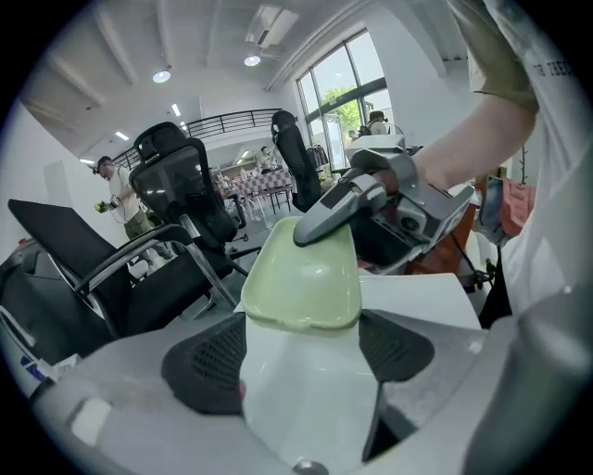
Between the spot at pixel <326, 166> and the spot at pixel <410, 173>, which is further from where the shot was taken?

That would be the spot at pixel <326, 166>.

The spot at pixel <210, 143> and the spot at pixel <356, 180>: which is further from the camera?

The spot at pixel <210, 143>, I'd say.

What's the as-the-crow-flies distance from the spot at pixel <310, 116> to the spot at pixel <210, 143> (metres)?

approx 3.61 meters

Let me know the depth of the spot at pixel <388, 152>. Measure in metres.

Looks like 0.11 meters.

What's the camera's distance to the spot at pixel <235, 134> (metres)?

Somewhere near 4.05 meters.

Measure the straight-line distance from the spot at pixel <326, 166> to the spot at pixel <356, 180>. Measure in metres.

About 4.98 meters apart.

The spot at pixel <310, 116> is how far from the camera (metres)?

I'd estimate 3.90 meters.

